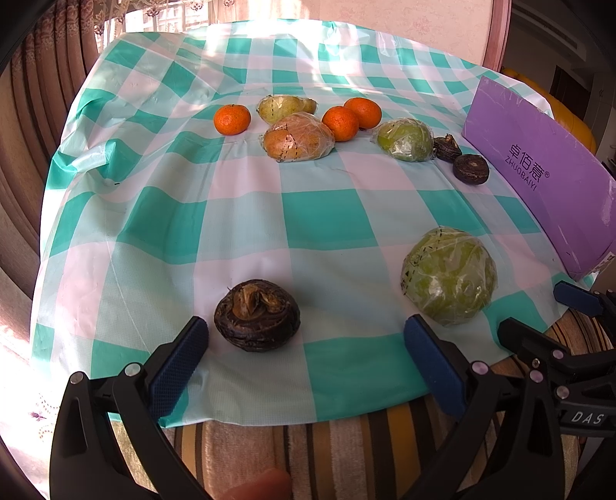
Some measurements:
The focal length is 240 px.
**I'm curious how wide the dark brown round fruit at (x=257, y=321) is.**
35 mm.

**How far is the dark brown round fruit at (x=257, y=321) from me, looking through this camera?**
93 mm.

